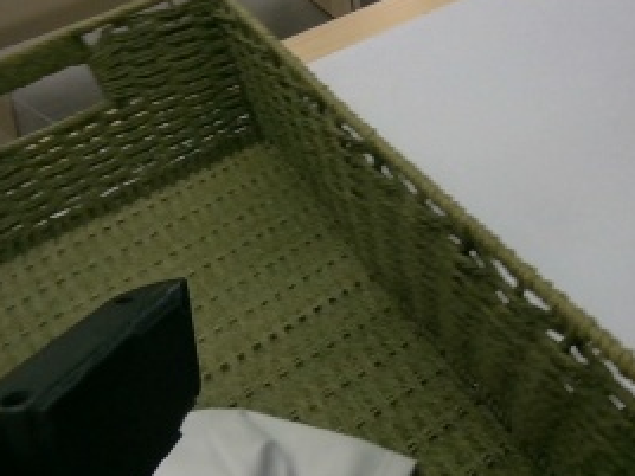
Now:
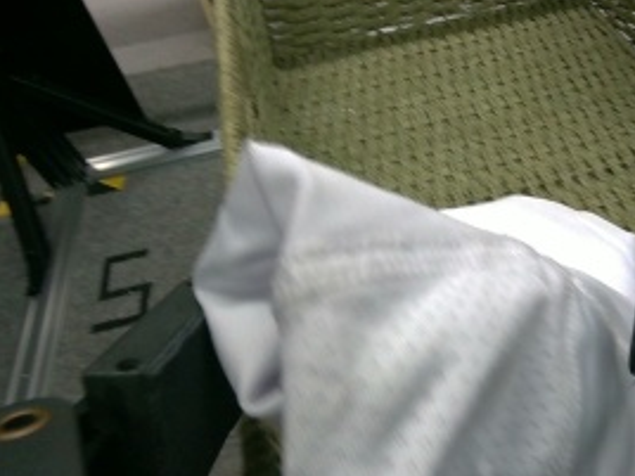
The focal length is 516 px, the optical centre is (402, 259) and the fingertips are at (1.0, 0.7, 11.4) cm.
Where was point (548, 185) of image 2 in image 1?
[214, 374]
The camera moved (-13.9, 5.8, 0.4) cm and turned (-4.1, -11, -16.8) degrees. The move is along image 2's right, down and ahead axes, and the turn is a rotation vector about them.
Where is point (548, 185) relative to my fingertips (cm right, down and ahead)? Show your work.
Same point in image 1: (214, 374)
Lens distortion: small
Corrected for the turn = (214, 374) rotated by (4.1, 11, 16.8) degrees = (302, 290)
Parallax in x = 302 - 548 = -246 px
Pixels from centre = 302 - 402 = -100 px
Depth = (focal length × move right - pixels from centre × move ahead) / parallax = (516 × (-13.9) - (-100) × 0.4) / (-246) = (-7172.4 - (-40)) / (-246) = -7132.4 / (-246) = 29.0 cm
Right of the camera = (x - centre x) × depth / focal length = (548 - 402) × 29.0 / 516 = 8.2 cm
Down from the camera = (y - centre y) × depth / focal length = (185 - 259) × 29.0 / 516 = -4.2 cm
From the fingertips = (right, down, depth) - fingertips = (8.2, -4.2, 29.0) - (1.0, 0.7, 11.4) = (7.2, -4.9, 17.6) cm
Would the fingertips close on that exact spot? no
